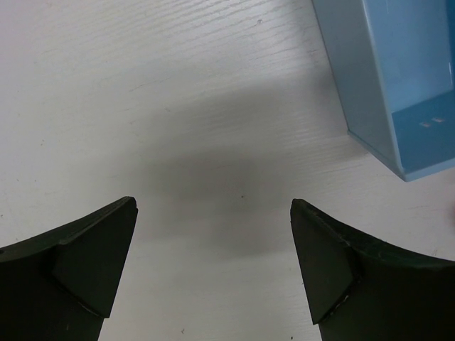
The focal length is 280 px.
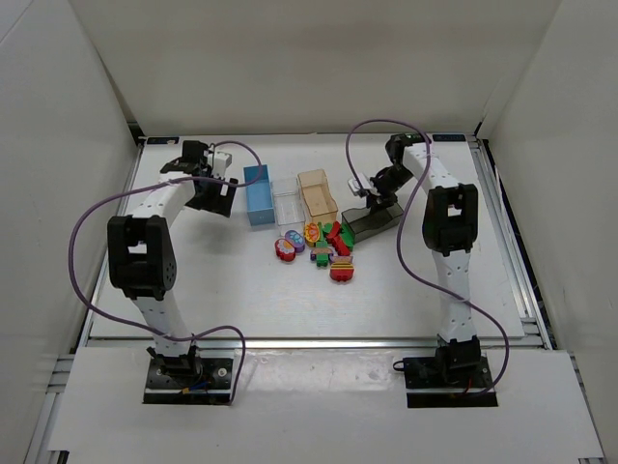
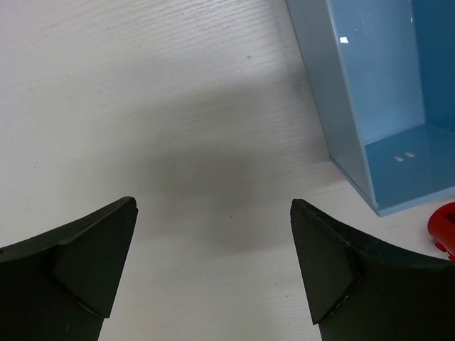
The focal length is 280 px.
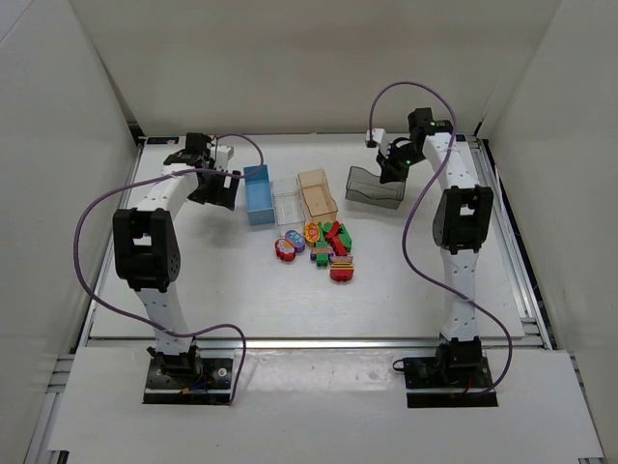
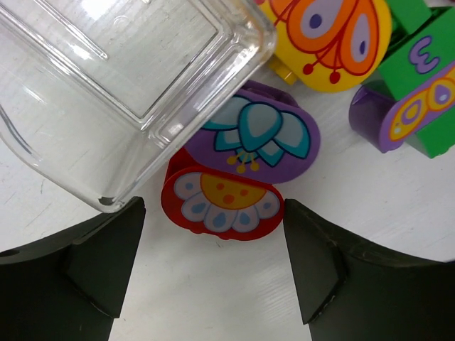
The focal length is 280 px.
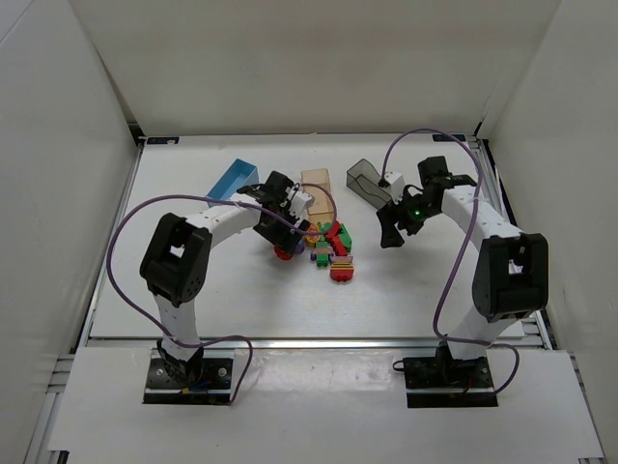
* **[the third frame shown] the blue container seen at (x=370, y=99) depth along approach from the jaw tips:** 8 centimetres
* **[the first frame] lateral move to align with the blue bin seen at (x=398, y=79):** 12 centimetres right
